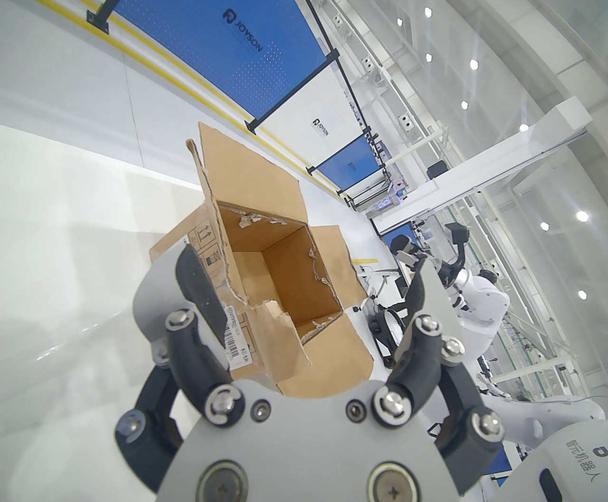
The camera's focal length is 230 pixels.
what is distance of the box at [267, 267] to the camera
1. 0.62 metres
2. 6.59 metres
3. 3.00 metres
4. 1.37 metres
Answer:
1
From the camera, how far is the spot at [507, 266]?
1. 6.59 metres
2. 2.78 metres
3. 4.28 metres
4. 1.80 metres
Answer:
1
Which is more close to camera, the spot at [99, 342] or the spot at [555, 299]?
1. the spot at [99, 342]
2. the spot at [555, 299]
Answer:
1
